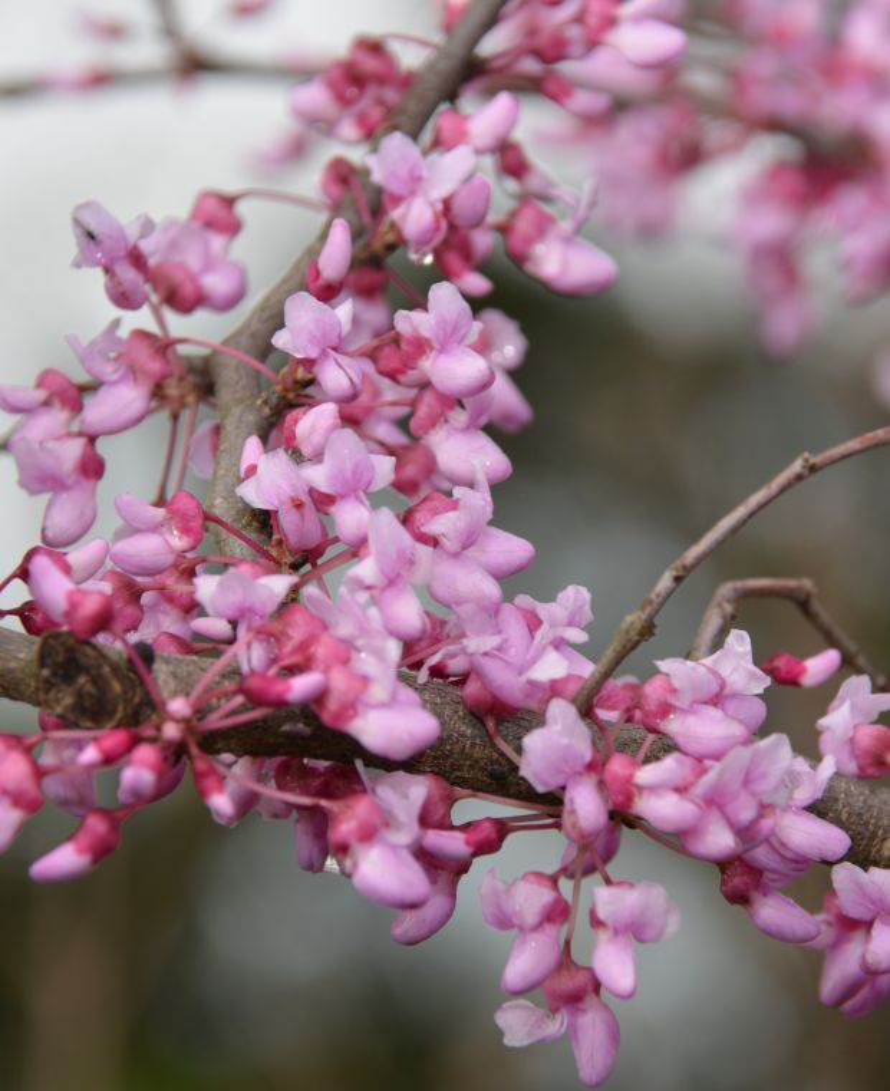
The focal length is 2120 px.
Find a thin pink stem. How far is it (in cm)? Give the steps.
Pixel: (231, 353)
Edges: (170, 338), (277, 376)
Size in pixels = √((277 − 170)² + (376 − 338)²) = 114 px
Real size ≈ 1.0 cm
Distance = focal length × real size / size in pixels = 2120 × 1.0 / 114 = 18.6 cm
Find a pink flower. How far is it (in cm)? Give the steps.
Pixel: (371, 682)
Edges: (313, 587), (405, 758)
Size in pixels = √((405 − 313)² + (758 − 587)²) = 194 px
Real size ≈ 1.5 cm
Distance = focal length × real size / size in pixels = 2120 × 1.5 / 194 = 16.4 cm
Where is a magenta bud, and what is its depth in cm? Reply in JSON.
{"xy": [79, 849], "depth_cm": 16.1}
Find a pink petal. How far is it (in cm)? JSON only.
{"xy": [556, 748], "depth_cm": 16.7}
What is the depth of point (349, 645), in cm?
16.5
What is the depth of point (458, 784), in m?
0.177
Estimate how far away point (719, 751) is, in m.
0.172
